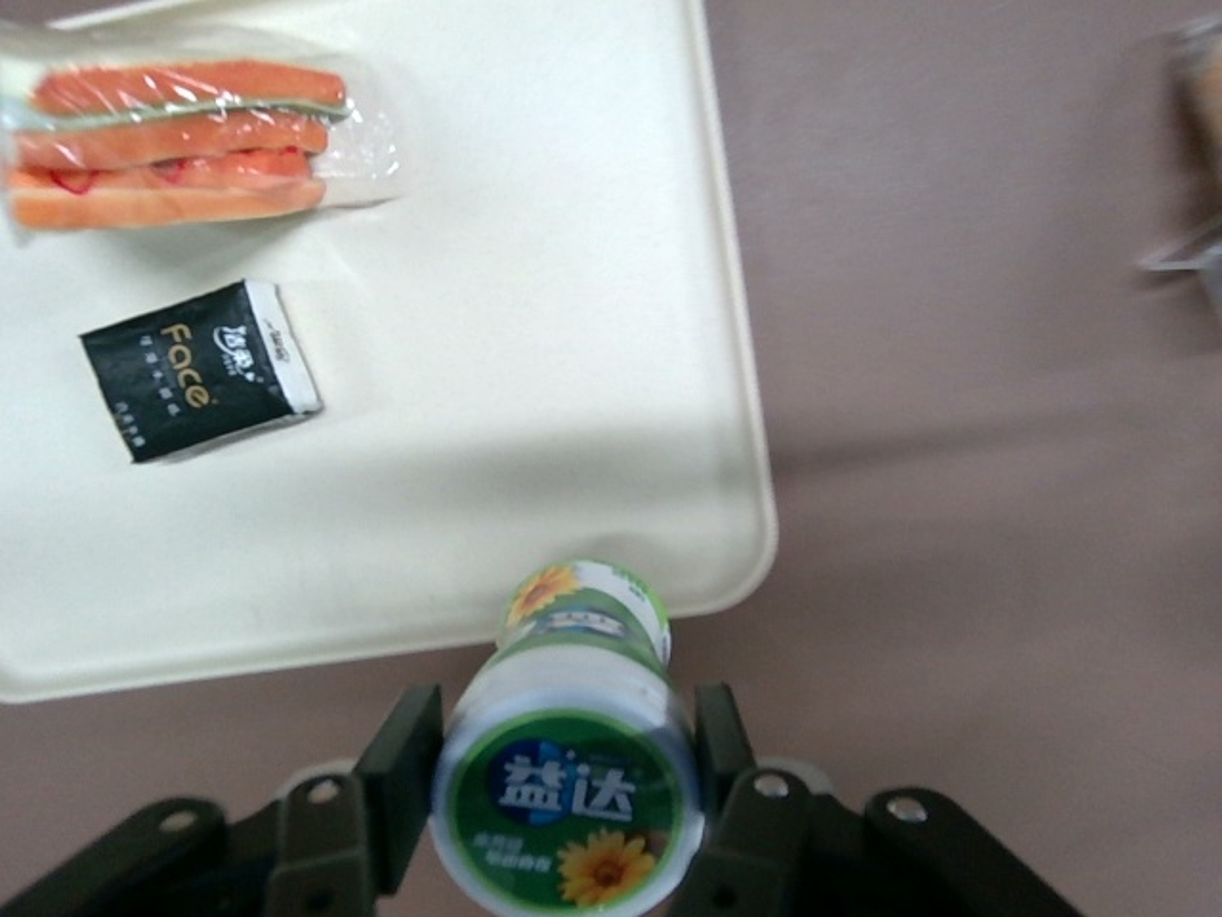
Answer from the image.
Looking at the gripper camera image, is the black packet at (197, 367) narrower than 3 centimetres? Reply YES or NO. NO.
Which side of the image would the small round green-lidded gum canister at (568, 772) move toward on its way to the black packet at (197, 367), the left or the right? Left.
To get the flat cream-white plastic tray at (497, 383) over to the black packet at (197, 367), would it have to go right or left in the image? Left.
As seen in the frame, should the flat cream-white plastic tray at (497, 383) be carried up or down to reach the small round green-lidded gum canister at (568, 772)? Down.
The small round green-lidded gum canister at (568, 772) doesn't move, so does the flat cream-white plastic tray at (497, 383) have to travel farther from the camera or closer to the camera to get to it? Closer.
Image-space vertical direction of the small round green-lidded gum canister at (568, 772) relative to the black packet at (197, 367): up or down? Down.
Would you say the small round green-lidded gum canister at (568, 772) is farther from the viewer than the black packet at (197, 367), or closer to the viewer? Closer.
